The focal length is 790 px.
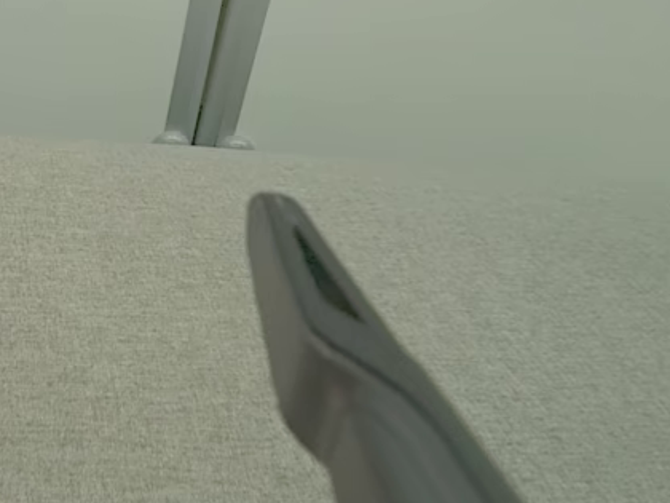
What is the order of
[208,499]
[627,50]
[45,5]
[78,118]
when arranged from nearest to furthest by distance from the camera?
1. [208,499]
2. [45,5]
3. [78,118]
4. [627,50]

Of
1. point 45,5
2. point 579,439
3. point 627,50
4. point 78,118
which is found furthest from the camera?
point 627,50

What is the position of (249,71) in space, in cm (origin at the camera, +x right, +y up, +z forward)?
(-7.9, 17.6, 77.0)

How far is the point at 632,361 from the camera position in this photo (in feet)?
1.29

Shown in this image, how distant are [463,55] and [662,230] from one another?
0.36 metres

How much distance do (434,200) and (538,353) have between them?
144 mm

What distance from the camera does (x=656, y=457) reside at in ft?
1.12

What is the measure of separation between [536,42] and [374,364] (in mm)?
834

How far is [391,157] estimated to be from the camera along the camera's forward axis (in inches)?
34.68

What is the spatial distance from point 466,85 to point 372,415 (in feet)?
2.69

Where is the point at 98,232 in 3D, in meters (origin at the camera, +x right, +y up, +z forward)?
(-0.105, 0.008, 0.349)

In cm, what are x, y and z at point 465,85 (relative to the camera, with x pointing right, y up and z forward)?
(12.6, 17.0, 86.6)

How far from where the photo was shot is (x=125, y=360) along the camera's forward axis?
11.25 inches

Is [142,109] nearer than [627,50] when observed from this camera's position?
Yes

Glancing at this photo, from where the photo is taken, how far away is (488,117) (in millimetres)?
897

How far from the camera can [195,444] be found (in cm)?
26.5

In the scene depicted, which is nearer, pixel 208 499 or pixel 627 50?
pixel 208 499

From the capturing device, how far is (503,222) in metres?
0.49

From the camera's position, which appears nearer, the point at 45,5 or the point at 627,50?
the point at 45,5

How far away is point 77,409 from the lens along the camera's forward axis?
25.9 cm

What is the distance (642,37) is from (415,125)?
0.782ft

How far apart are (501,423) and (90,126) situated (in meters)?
0.53

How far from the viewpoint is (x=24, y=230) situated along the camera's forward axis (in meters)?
0.33
